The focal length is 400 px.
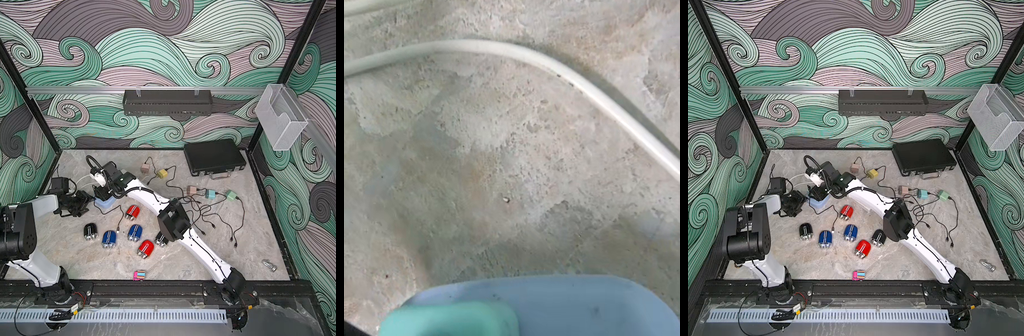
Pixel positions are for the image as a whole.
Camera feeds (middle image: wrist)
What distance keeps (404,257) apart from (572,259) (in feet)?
0.217

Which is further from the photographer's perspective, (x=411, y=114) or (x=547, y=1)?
(x=547, y=1)

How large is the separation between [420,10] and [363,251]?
0.120m

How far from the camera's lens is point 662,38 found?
18.4cm

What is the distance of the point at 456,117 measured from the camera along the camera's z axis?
6.87 inches

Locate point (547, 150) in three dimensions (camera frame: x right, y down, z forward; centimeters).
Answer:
(1.4, -0.6, 16.5)

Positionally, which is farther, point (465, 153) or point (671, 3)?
point (671, 3)

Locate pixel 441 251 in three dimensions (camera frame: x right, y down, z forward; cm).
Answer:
(-2.9, 3.2, 15.6)

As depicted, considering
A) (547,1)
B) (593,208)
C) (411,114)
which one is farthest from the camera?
(547,1)

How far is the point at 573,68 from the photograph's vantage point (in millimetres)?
179

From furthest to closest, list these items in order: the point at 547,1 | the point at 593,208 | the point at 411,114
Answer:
the point at 547,1
the point at 411,114
the point at 593,208

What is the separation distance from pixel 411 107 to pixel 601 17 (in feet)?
0.308

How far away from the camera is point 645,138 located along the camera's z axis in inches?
6.30

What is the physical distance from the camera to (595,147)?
6.43 inches

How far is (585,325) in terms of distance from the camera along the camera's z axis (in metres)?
0.114

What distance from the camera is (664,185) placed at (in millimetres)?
155

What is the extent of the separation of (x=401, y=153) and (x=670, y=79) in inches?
4.56

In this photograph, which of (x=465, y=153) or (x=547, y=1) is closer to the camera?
(x=465, y=153)

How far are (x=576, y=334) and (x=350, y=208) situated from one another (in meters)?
0.108

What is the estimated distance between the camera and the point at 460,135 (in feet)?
0.563

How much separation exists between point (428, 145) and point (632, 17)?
10.4 cm

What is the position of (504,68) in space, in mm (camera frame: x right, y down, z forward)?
(-4, -40, 179)

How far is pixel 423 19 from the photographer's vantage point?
0.205 meters
